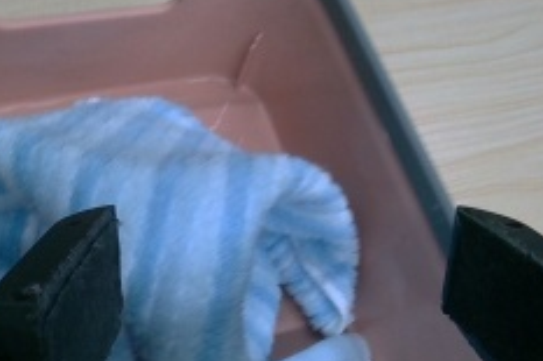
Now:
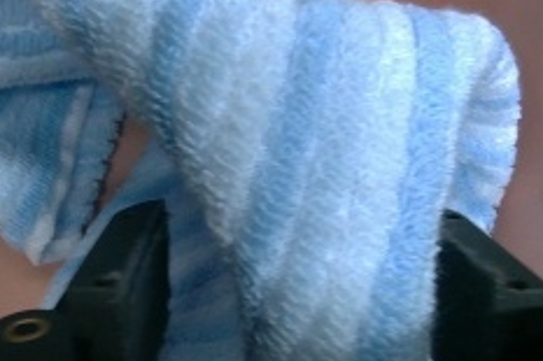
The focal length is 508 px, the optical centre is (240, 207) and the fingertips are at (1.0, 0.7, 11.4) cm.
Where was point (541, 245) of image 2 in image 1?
[398, 288]
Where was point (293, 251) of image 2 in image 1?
[154, 316]
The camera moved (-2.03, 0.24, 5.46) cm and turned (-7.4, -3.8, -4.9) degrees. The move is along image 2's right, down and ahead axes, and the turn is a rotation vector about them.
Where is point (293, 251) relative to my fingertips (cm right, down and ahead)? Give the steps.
In image 1: (154, 316)
Lens distortion: small
Without the rotation = (154, 316) rotated by (7.4, 3.8, 4.9) degrees = (184, 242)
Parallax in x = 184 - 293 = -109 px
Pixels from centre = 184 - 240 = -56 px
Depth = (focal length * move right - pixels from centre * move ahead) / parallax = (508 * (-2.03) - (-56) * 5.46) / (-109) = (-1031.24 - (-305.76)) / (-109) = -725.48 / (-109) = 6.7 cm
Right of the camera = (x - centre x) * depth / focal length = (293 - 240) * 6.7 / 508 = 0.7 cm
Down from the camera = (y - centre y) * depth / focal length = (251 - 207) * 6.7 / 508 = 0.6 cm
From the fingertips = (right, down, depth) - fingertips = (0.7, 0.6, 6.7) - (1.0, 0.7, 11.4) = (-0.3, -0.1, -4.7) cm
Between the fingers? maybe
